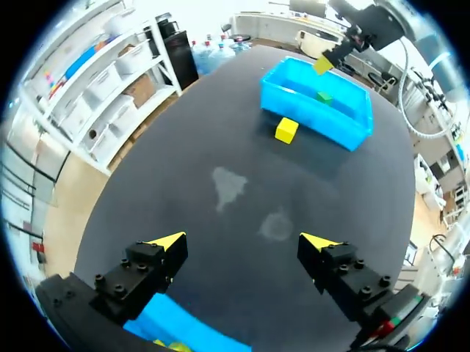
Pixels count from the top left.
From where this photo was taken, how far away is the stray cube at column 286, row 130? 24.7 centimeters.
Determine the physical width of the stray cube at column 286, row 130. 3.4 centimeters.
